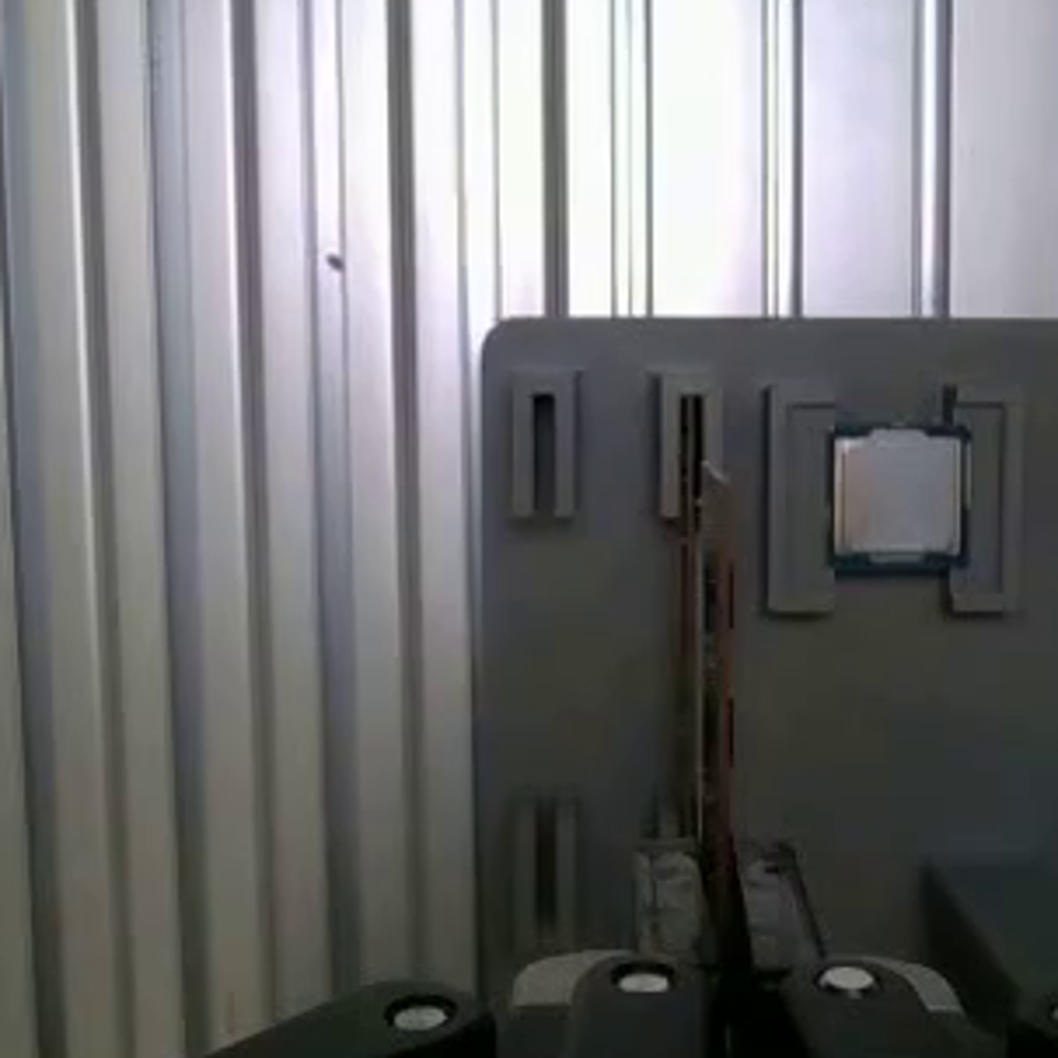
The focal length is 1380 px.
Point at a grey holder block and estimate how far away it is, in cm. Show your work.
Pixel: (986, 577)
Edges: (984, 392), (984, 612)
Size in pixels = 612 - 392 = 220 px
Physical size ≈ 5.6 cm
Depth = focal length × physical size / size in pixels = 1380 × 5.6 / 220 = 35.1 cm
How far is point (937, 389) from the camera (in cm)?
35.3
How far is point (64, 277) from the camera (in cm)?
35.3
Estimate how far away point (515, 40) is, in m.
0.353
